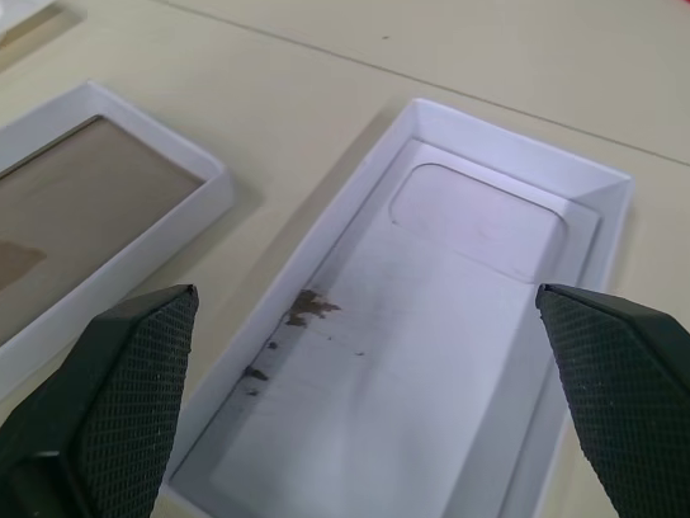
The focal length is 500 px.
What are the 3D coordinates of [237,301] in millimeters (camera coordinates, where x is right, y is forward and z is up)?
(-43, 199, -17)

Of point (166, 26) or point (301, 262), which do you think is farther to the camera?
point (166, 26)

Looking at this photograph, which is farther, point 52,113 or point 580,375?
point 52,113

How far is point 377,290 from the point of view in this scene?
20.1 centimetres

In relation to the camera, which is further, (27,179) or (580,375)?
(27,179)

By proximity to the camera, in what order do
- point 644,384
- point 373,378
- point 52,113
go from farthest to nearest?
point 52,113 → point 373,378 → point 644,384

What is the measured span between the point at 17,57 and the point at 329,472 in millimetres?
303

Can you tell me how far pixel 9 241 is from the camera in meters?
0.21

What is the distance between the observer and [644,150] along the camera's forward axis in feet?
0.85

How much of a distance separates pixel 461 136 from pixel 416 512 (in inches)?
6.54

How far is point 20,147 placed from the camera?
0.789 ft

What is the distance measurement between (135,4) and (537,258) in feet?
0.99

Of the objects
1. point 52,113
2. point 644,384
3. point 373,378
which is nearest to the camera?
point 644,384

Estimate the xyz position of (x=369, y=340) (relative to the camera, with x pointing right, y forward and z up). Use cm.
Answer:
(0.9, 18.7, -3.1)

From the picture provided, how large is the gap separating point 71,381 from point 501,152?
214 millimetres

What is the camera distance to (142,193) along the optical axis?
232 mm

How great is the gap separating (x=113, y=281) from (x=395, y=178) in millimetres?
134

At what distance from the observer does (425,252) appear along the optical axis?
8.38 inches

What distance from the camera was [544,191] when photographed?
9.26 inches

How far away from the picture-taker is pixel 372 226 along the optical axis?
0.733 ft

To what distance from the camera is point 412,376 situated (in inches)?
7.06

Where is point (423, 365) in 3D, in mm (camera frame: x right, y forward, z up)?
(28, 182, -38)

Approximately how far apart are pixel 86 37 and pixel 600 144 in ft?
1.01
